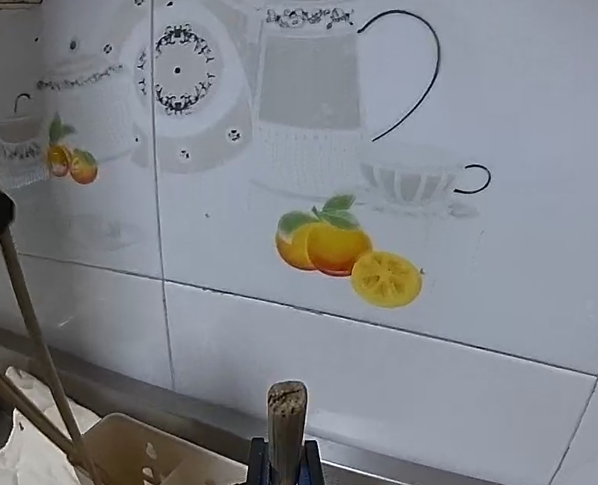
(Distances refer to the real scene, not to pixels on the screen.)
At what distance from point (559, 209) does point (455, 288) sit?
82 mm

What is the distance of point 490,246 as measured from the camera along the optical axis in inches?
10.53

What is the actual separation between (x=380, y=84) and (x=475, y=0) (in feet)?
0.253

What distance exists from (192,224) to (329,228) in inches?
4.14

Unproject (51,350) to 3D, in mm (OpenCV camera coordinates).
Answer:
(-270, 109, 455)

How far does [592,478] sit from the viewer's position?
27.2 cm

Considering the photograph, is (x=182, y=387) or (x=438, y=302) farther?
(x=182, y=387)

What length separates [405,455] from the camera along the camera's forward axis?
0.330 m

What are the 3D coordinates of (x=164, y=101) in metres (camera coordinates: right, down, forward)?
(-0.094, -0.104, 0.321)

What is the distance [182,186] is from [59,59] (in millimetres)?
166

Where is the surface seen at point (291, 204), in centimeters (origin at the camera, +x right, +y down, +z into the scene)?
(-0.5, -2.5, 30.9)

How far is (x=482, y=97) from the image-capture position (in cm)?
24.5

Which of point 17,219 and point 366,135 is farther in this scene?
point 17,219

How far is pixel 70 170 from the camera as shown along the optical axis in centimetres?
37.5

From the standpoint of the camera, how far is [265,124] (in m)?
0.300

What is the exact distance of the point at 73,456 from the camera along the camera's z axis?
0.878 feet

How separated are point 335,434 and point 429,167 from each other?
0.709 feet

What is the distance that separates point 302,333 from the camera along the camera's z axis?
0.335 m

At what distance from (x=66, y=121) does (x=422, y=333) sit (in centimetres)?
32.7

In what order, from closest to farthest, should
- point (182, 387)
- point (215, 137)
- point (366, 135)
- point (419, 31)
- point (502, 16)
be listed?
point (502, 16), point (419, 31), point (366, 135), point (215, 137), point (182, 387)

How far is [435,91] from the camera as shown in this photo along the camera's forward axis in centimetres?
25.4

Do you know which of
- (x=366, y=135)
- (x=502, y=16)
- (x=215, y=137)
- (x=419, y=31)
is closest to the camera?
(x=502, y=16)

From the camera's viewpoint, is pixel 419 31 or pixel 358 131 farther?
pixel 358 131
